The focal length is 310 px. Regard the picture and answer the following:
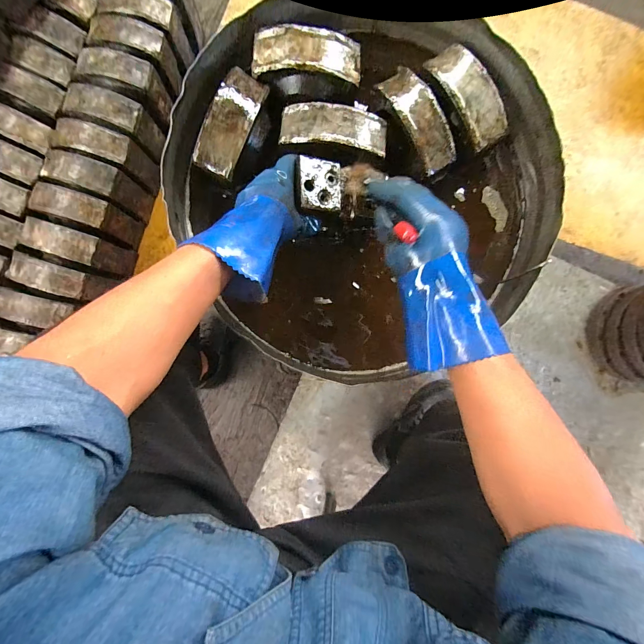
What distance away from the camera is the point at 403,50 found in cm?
52.1

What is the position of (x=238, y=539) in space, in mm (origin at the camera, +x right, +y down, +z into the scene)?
(-68, 178, 254)

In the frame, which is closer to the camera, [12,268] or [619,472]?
[12,268]

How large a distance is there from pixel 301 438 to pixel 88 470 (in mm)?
669

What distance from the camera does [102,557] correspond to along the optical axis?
0.20m

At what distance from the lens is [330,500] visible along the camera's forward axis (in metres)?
0.81

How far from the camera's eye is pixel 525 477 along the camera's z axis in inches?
10.29

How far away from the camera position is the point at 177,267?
0.30 meters

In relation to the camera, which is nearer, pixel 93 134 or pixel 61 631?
pixel 61 631

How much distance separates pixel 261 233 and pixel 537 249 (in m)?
0.42

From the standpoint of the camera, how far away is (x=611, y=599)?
19.7 centimetres

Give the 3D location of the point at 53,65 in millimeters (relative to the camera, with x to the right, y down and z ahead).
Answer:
(-593, -565, 685)

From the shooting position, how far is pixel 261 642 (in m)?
0.20

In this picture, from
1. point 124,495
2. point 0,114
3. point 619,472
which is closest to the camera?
point 124,495

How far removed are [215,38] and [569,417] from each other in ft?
3.92

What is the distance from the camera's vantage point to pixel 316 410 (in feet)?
2.70

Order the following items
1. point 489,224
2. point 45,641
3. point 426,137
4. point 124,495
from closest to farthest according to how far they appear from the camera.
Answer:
point 45,641, point 124,495, point 426,137, point 489,224

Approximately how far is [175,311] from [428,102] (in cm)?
45.7

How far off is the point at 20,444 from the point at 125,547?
9.8 cm

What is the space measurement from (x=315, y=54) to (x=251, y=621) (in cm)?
63.3

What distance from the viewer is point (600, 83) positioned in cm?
94.4

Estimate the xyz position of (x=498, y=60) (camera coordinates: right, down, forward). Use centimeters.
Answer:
(28.2, -41.7, 49.6)

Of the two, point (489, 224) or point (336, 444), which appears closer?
point (489, 224)
